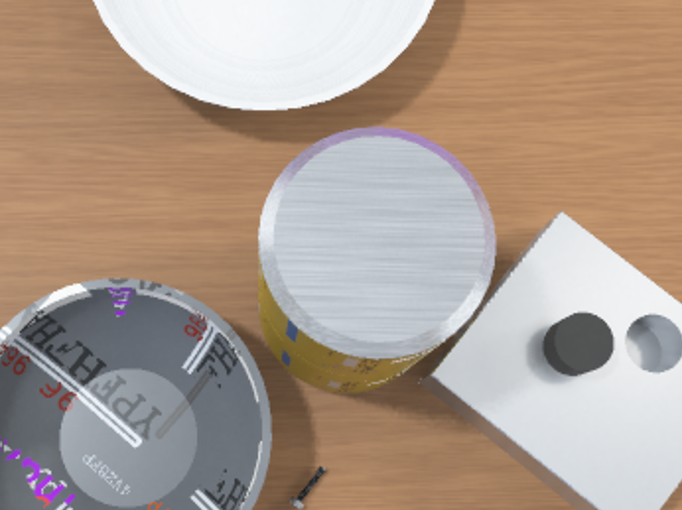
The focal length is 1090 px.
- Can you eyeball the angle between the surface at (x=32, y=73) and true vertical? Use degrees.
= 90
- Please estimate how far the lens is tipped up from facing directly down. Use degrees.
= 13
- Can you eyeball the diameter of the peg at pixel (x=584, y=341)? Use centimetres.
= 2.0
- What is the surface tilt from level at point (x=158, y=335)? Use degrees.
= 49
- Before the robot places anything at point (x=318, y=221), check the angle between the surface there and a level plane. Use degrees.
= 0
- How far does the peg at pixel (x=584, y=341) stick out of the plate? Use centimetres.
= 1.6
